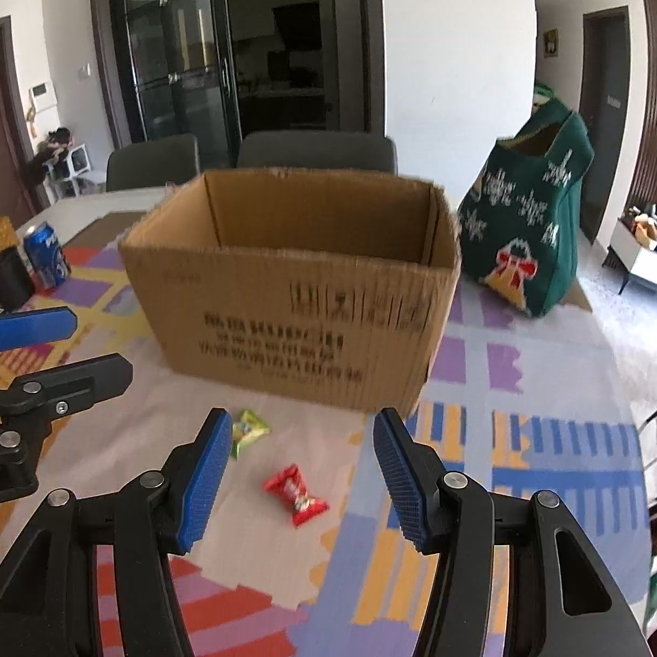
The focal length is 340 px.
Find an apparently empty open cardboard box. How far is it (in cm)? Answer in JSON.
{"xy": [298, 326], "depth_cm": 21.6}
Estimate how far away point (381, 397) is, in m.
0.250
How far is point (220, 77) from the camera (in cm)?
125.7
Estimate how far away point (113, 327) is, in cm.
37.6
